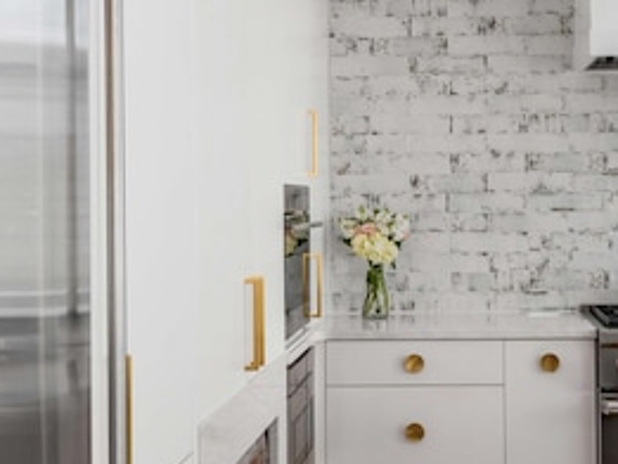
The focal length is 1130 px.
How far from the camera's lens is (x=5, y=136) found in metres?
1.03

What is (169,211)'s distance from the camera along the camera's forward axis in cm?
173

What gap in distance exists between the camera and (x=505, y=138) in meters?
4.05

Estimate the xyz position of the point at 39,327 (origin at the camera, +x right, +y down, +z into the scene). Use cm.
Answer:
(-25, 9, 112)

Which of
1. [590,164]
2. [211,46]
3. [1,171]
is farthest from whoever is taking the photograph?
[590,164]

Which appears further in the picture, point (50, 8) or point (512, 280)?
point (512, 280)

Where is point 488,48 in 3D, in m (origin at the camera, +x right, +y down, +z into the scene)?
(0.65, -0.67, 4.05)

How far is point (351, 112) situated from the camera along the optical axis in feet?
13.5

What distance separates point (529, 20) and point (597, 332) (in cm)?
123

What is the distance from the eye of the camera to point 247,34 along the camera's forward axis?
94.6 inches

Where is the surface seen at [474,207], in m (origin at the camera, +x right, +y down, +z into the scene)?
(0.60, -0.09, 4.06)

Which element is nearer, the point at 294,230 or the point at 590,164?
the point at 294,230

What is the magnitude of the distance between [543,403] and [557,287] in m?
0.63

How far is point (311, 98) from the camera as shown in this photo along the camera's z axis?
3.56 m

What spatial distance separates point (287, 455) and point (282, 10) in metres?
1.15

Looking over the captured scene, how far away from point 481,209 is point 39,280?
3076 millimetres

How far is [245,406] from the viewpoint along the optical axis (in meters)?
2.34

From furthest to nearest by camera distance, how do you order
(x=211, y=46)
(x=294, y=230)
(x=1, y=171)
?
(x=294, y=230) → (x=211, y=46) → (x=1, y=171)

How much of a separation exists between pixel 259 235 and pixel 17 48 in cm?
149

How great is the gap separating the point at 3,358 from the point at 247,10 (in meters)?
1.49

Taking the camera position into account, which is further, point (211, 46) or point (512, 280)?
point (512, 280)

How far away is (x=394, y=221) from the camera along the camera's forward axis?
396 cm

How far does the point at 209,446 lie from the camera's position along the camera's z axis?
200cm
